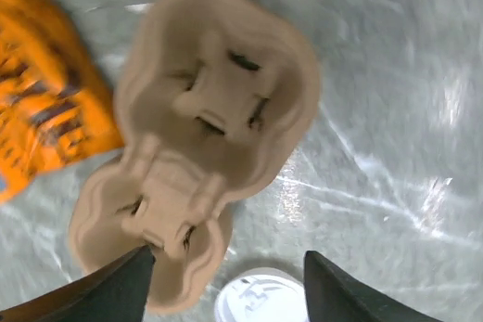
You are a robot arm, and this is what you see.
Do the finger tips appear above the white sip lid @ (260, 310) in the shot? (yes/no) yes
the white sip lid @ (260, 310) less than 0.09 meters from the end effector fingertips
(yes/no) no
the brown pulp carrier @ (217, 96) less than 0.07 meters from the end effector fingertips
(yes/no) no
